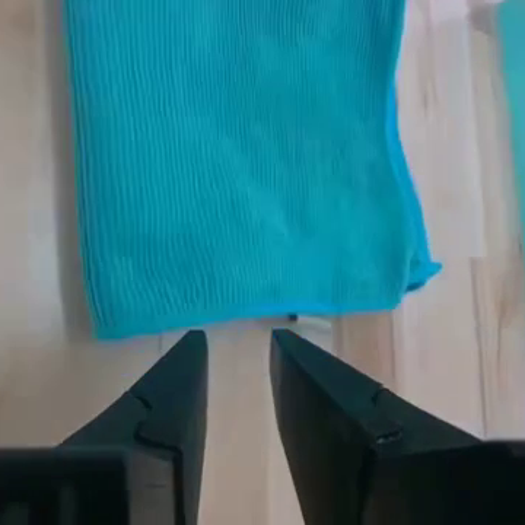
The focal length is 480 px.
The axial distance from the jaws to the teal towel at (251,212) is 7.6 centimetres.
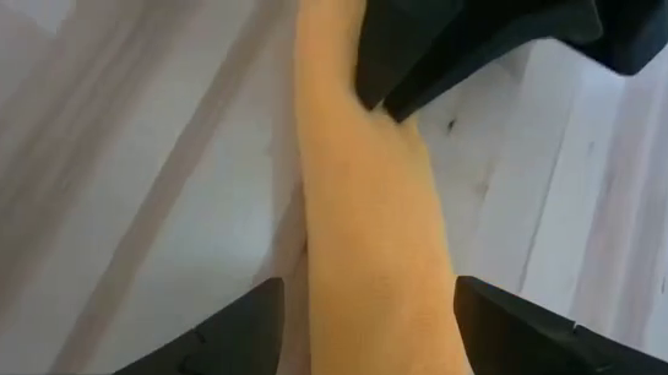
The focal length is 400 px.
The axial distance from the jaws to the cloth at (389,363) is 0.9 centimetres.
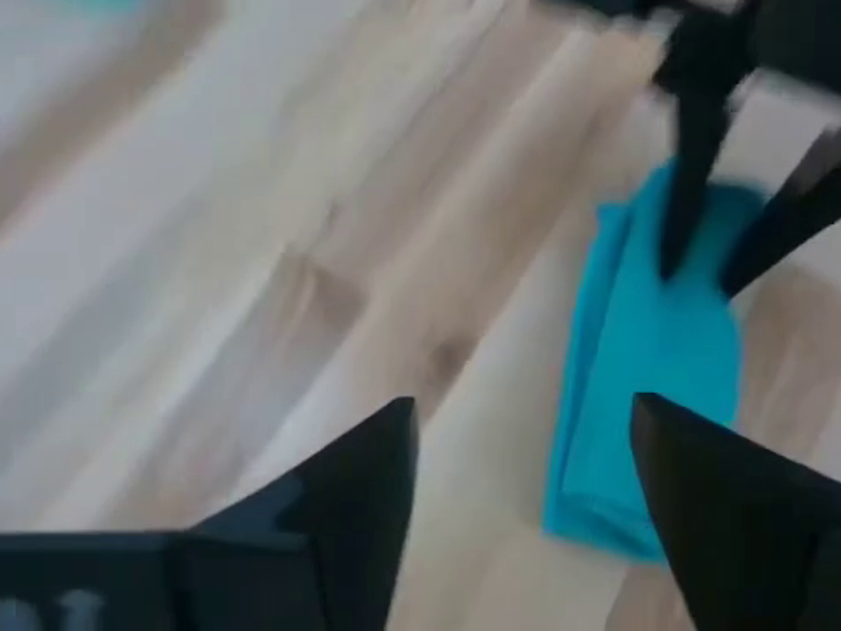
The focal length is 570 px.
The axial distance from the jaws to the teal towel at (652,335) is 8.9 centimetres.
